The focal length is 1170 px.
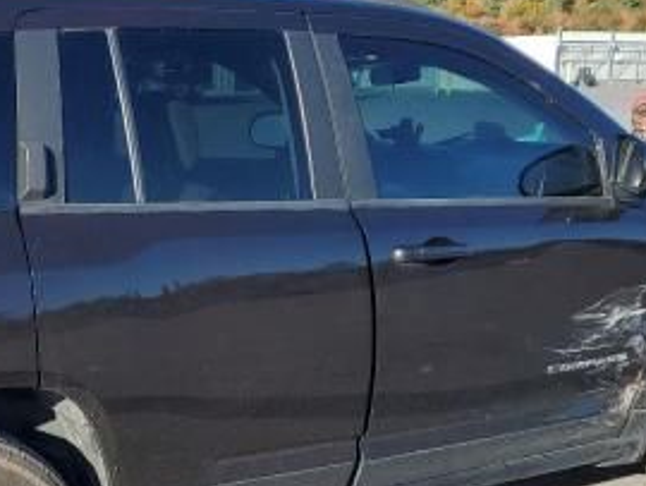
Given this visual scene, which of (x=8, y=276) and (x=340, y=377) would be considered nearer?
(x=8, y=276)

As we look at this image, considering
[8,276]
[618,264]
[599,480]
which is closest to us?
[8,276]

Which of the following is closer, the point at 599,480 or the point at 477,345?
the point at 477,345

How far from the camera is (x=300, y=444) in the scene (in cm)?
339

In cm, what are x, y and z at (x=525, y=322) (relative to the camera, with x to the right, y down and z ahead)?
(63, 25, 380)

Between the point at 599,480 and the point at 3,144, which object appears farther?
the point at 599,480

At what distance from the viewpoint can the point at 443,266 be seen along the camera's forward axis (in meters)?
3.57

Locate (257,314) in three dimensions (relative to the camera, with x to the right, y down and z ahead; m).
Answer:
(-0.18, 0.19, 3.20)

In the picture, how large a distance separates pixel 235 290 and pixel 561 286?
4.00ft

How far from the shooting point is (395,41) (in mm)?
3720

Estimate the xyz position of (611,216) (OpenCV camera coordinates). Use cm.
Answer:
(93, -8, 403)

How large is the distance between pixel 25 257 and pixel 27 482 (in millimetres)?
571

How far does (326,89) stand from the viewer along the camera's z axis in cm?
350

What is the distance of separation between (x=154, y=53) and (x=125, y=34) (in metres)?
0.09

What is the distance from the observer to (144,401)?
3.04 meters

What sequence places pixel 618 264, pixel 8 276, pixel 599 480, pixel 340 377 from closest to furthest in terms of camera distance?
1. pixel 8 276
2. pixel 340 377
3. pixel 618 264
4. pixel 599 480

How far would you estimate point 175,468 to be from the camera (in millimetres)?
3165

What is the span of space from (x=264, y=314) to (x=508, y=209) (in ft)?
3.22

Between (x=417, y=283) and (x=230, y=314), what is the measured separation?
0.64m

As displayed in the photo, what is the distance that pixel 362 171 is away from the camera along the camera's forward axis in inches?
139

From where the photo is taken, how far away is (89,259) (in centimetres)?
292

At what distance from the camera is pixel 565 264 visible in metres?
3.88

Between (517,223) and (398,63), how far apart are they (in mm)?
620
